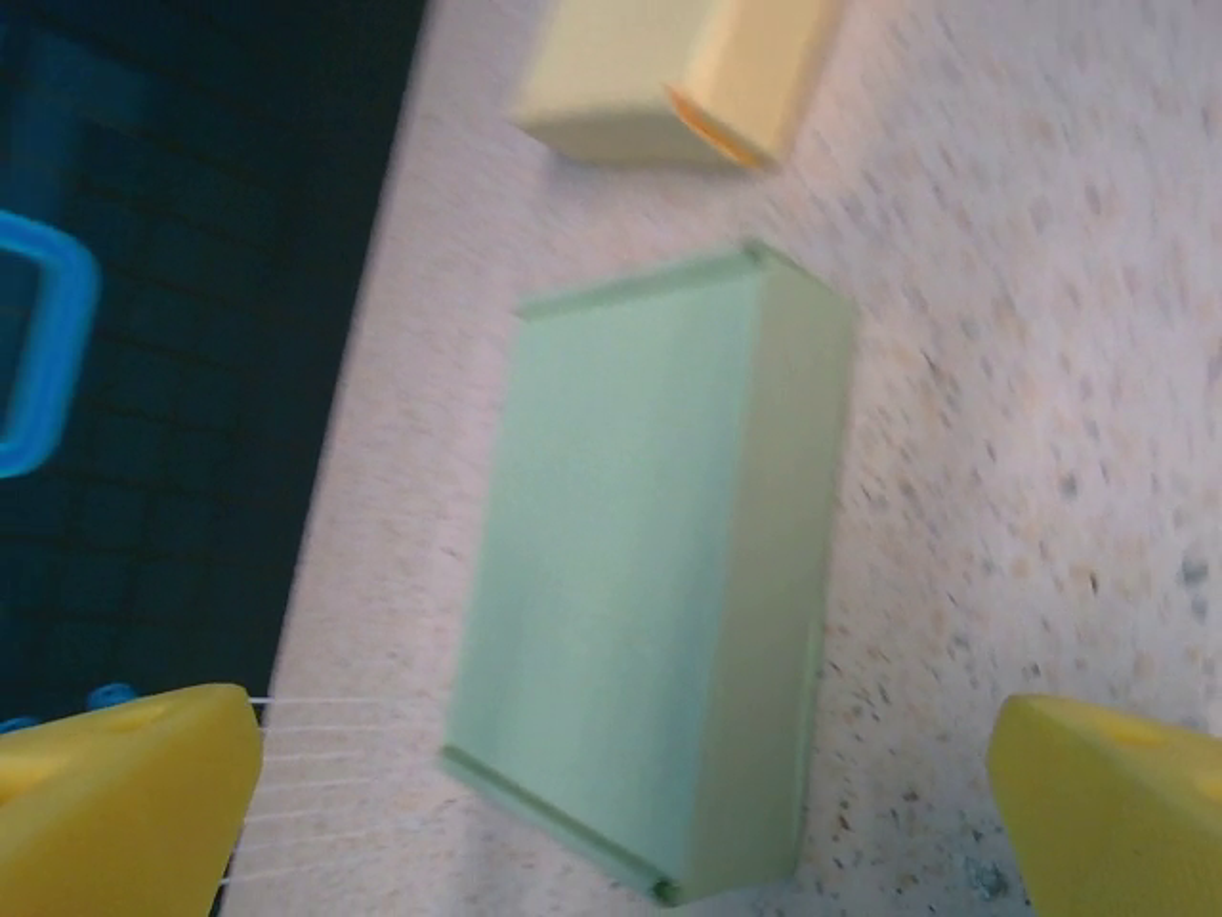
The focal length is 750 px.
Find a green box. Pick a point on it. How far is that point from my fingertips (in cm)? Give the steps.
Where the fingertips would meet: pixel (621, 730), depth: about 9.3 cm
Green box: pixel (634, 707), depth: about 17.8 cm
Forward = object depth - fingertip depth = 17.8 - 9.3 = 8.5 cm
Right of the fingertips: about 0.4 cm
Down from the fingertips: about 2.6 cm
Straight-line distance = sqrt(forward^2 + right^2 + down^2) = sqrt(8.5^2 + 0.4^2 + 2.6^2) = 8.9 cm
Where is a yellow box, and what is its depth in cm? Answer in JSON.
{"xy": [634, 81], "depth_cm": 23.0}
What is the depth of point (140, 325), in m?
0.407
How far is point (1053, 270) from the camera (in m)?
0.165
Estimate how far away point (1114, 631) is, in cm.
14.2
